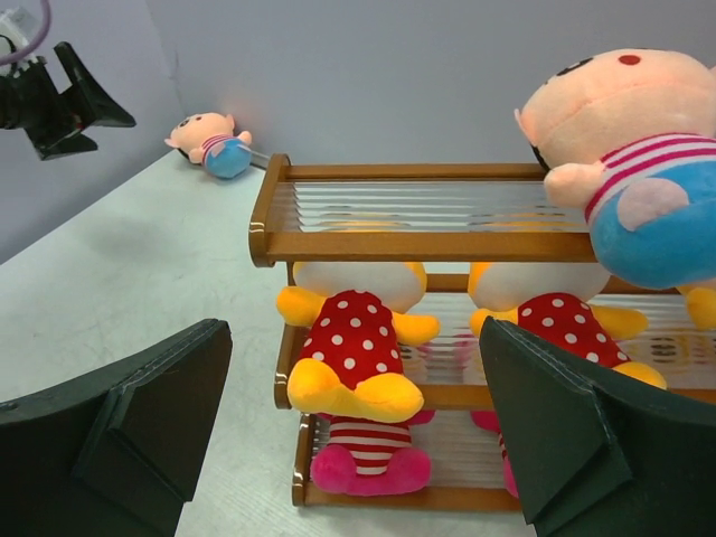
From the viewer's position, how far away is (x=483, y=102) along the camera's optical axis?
0.582 meters

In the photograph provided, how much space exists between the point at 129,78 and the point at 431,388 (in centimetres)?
80.9

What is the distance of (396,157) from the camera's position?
725 mm

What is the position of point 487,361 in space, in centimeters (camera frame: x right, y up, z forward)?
(4.3, -3.1, 14.4)

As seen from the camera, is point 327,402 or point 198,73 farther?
point 198,73

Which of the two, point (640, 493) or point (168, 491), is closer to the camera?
point (640, 493)

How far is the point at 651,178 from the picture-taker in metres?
0.220

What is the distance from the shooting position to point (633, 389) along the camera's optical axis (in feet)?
0.270

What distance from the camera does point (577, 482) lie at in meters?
0.085

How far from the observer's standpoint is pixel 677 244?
21.9 centimetres

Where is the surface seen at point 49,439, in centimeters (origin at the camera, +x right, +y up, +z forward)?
(-4.6, -2.6, 6.6)

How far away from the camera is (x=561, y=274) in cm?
35.0

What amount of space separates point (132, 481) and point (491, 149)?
622mm

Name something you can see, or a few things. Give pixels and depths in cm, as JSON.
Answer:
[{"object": "bear", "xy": [352, 358], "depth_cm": 32.0}, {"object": "shelf", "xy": [392, 244], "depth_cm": 29.4}, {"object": "magenta doll", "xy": [369, 453], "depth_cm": 40.5}]

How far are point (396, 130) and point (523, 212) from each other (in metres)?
0.410

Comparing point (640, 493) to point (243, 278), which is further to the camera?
point (243, 278)

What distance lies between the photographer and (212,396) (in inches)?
5.41

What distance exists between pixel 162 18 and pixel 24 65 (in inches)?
14.03
